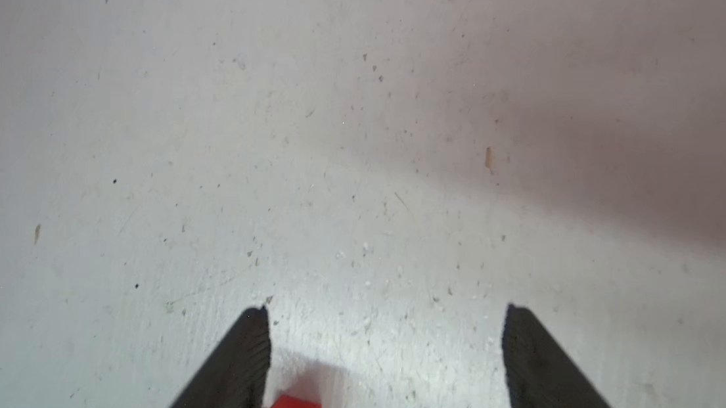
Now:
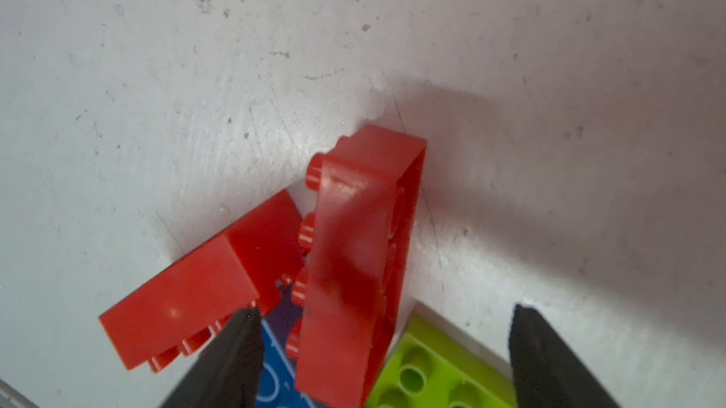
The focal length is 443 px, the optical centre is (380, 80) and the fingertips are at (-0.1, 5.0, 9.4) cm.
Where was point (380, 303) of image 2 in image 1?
out of view
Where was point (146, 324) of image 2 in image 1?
out of view
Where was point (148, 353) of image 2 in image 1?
out of view
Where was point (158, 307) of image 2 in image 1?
out of view
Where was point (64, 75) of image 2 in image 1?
[63, 360]
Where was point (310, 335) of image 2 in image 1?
out of view
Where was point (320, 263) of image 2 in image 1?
out of view
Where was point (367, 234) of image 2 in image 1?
out of view
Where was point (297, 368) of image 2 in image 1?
out of view
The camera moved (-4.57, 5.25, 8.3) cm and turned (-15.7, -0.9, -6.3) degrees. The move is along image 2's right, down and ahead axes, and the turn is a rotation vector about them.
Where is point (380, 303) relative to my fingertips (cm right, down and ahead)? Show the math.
Match in image 1: out of view, so can't triangulate
Estimated depth ≈ 10.9 cm
Right of the camera ≈ 0.0 cm
Down from the camera ≈ 5.1 cm
From the fingertips = (right, down, depth) - fingertips = (0.0, 5.1, 10.9) - (-0.1, 5.0, 9.4) = (0.1, 0.1, 1.5) cm
Would closing now pinch that exact spot? maybe
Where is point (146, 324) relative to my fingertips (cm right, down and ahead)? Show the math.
Match in image 1: out of view, so can't triangulate
Estimated depth ≈ 13.5 cm
Right of the camera ≈ -7.1 cm
Down from the camera ≈ 7.0 cm
From the fingertips = (right, down, depth) - fingertips = (-7.1, 7.0, 13.5) - (-0.1, 5.0, 9.4) = (-7.0, 2.0, 4.1) cm
Would closing now pinch that exact spot? no
